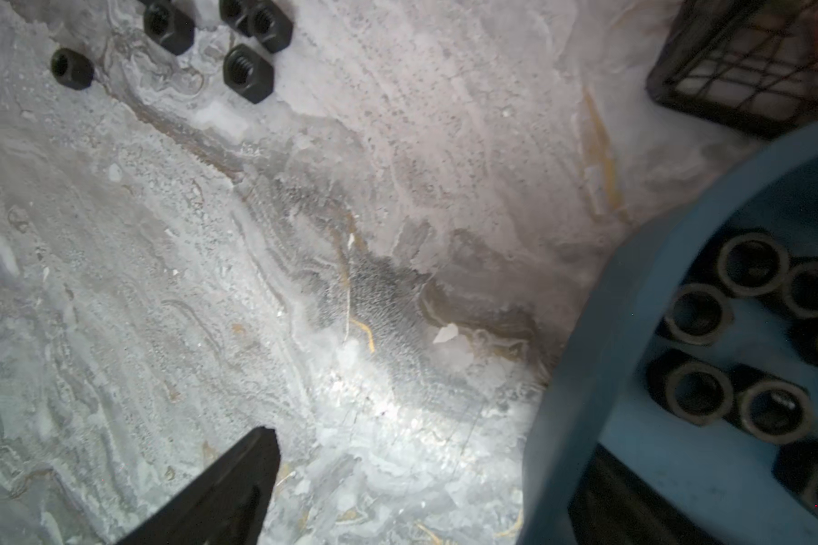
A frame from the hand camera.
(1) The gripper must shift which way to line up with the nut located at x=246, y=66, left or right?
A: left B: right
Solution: A
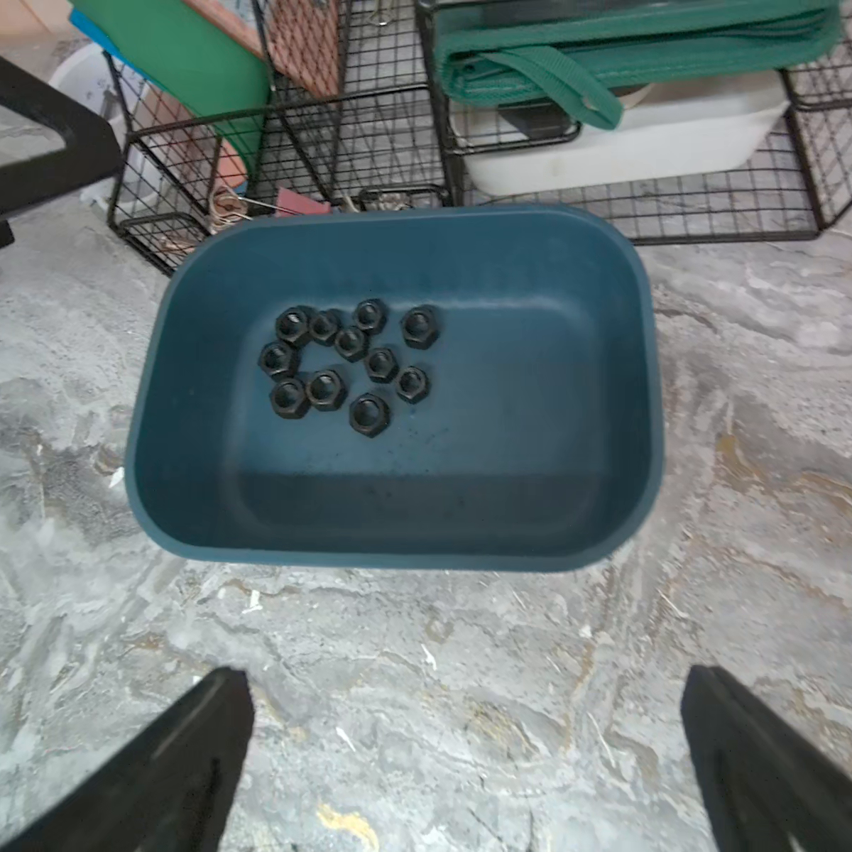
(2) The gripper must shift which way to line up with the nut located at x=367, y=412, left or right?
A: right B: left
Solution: B
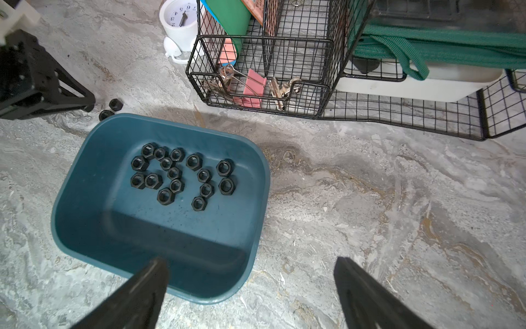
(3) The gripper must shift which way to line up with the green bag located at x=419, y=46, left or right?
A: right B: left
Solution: A
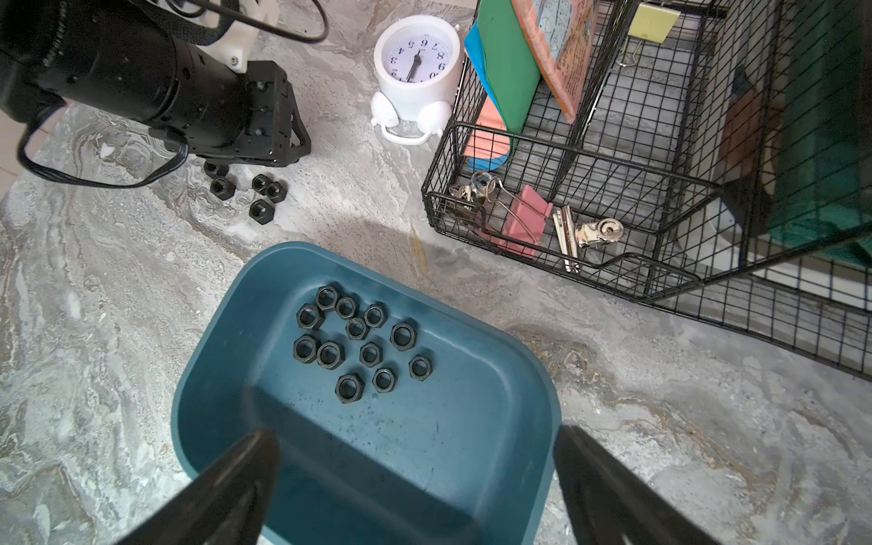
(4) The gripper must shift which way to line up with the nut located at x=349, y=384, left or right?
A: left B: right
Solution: A
